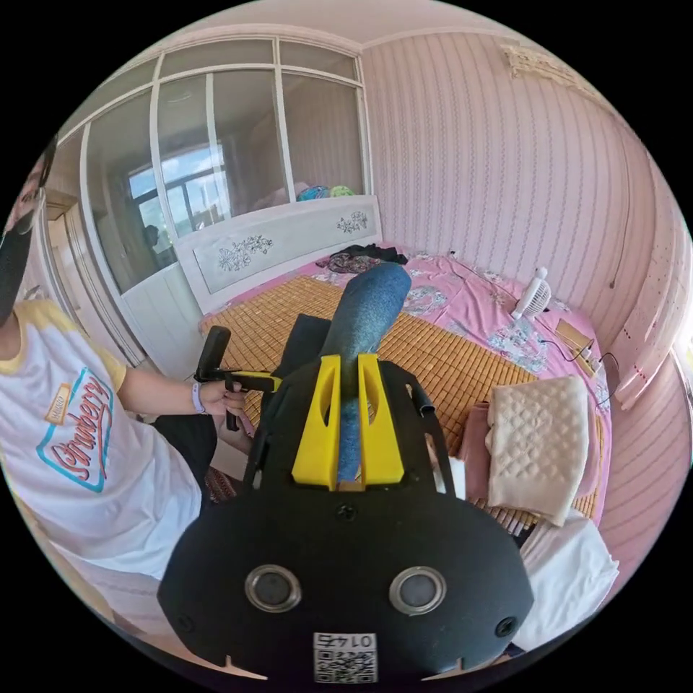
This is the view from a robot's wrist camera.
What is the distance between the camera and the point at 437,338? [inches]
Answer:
30.0
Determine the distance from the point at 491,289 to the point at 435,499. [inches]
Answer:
54.1
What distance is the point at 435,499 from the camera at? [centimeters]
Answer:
4.5
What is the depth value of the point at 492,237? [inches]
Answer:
43.8
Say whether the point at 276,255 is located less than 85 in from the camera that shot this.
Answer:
Yes
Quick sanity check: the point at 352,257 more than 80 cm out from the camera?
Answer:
Yes
